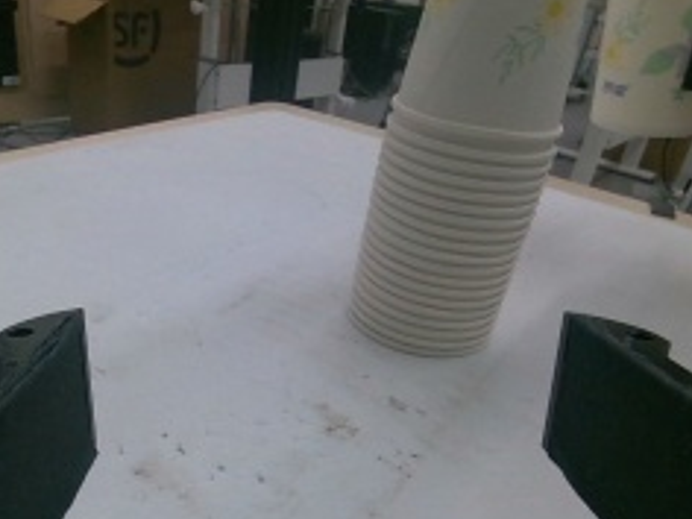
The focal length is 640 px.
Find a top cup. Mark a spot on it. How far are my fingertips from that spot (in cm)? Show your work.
Where the fingertips would meet: pixel (318, 384), depth ≈ 11.4 cm
Top cup: pixel (491, 65), depth ≈ 23.3 cm
Forward = object depth - fingertip depth = 23.3 - 11.4 = 11.9 cm
Right of the fingertips ≈ 7.4 cm
Down from the fingertips ≈ -10.9 cm
Straight-line distance = √(forward² + right² + down²) = √(11.9² + 7.4² + (-10.9)²) = 17.8 cm
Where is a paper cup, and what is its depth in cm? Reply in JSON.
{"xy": [655, 60], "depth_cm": 30.5}
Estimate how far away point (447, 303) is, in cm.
28.0
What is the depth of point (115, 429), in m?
0.231
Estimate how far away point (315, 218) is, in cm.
42.7
